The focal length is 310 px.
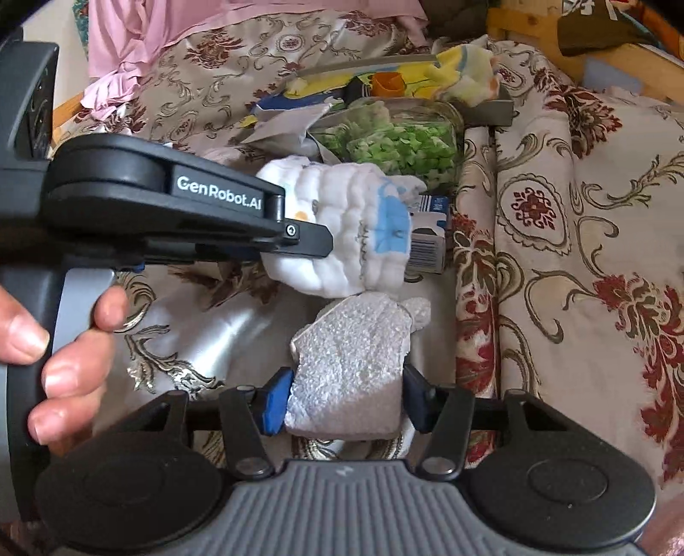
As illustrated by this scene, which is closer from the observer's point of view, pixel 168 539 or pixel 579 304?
pixel 168 539

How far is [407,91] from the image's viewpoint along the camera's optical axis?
1.384 feet

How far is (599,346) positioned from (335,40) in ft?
2.33

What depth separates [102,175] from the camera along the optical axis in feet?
0.19

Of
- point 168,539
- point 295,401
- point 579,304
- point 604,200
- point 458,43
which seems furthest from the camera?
point 458,43

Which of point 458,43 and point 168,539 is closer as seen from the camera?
point 168,539

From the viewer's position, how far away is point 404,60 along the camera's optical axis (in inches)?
18.34

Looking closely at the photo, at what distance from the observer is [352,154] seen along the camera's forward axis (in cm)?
25.8

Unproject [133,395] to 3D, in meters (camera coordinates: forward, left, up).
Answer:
(0.149, 0.125, -0.058)

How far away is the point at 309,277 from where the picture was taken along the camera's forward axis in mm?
174

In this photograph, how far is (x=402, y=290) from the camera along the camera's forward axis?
0.719ft

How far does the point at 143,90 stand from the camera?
1.700 feet

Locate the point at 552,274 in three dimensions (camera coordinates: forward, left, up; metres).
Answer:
(0.183, -0.140, 0.015)

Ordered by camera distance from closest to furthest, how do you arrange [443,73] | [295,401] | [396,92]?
[295,401] → [443,73] → [396,92]

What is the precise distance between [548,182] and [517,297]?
0.12m

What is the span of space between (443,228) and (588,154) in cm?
22.0

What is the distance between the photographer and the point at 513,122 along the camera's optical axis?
0.32 meters

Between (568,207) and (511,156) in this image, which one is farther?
(511,156)

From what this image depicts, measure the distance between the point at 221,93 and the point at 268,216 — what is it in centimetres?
57.7

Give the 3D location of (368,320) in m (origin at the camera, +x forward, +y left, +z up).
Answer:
(0.143, -0.010, -0.011)

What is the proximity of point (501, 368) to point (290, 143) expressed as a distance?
221 mm

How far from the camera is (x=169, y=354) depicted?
0.555ft

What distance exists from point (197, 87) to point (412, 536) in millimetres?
728
